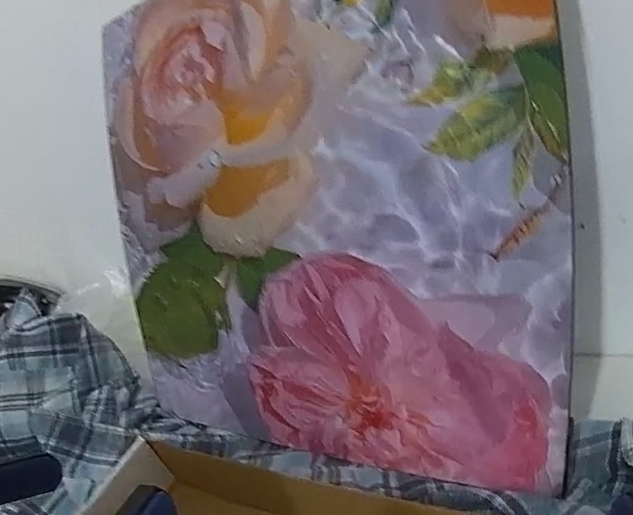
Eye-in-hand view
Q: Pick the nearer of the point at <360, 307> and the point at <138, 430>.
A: the point at <360, 307>
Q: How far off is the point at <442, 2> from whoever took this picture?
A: 19.6 cm
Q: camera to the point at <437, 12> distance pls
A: 19.8 cm
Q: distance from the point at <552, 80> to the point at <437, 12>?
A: 5.7 cm
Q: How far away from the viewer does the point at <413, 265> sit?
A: 22.9 cm
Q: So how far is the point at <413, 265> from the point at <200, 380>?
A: 18.0 cm
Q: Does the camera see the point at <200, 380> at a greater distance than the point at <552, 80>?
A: yes
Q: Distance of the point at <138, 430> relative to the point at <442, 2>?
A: 31.3 cm
